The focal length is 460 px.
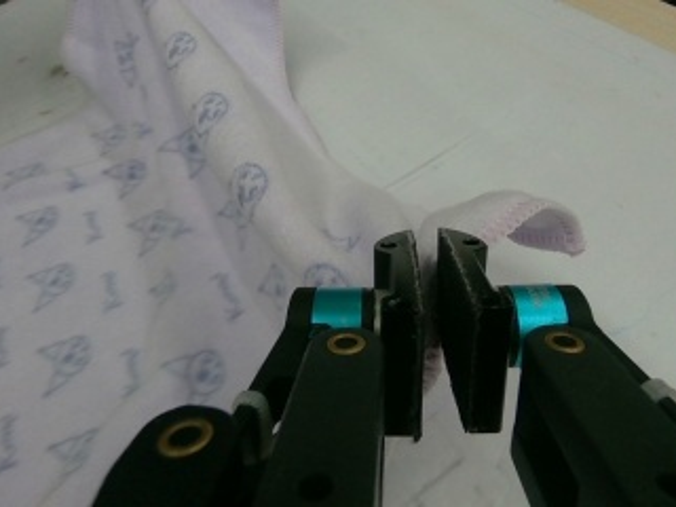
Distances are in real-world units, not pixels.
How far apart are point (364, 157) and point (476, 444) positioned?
168 millimetres

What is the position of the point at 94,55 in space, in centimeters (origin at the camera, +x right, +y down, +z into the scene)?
(-17.3, -14.2, 34.3)

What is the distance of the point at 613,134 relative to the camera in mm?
243

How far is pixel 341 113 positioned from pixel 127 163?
0.143m

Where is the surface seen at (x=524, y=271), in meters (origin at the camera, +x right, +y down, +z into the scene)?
(0.088, 0.008, 0.208)

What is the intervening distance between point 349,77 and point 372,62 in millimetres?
21

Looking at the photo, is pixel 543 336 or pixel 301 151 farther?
pixel 301 151

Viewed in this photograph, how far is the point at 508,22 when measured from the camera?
0.321 meters

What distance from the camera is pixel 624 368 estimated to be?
0.198ft

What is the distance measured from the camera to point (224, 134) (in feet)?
0.719

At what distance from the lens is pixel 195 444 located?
5.6cm

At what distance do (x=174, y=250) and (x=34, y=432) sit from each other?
103 millimetres

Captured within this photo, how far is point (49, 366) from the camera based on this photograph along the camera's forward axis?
0.234 meters

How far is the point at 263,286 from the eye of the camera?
23.0 centimetres

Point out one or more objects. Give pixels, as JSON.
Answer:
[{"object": "pink-stitched hem", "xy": [520, 222]}]

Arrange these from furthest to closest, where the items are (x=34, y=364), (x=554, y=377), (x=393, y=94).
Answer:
(x=393, y=94)
(x=34, y=364)
(x=554, y=377)

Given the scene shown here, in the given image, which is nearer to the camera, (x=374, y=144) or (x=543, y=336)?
(x=543, y=336)

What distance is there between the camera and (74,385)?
0.225m
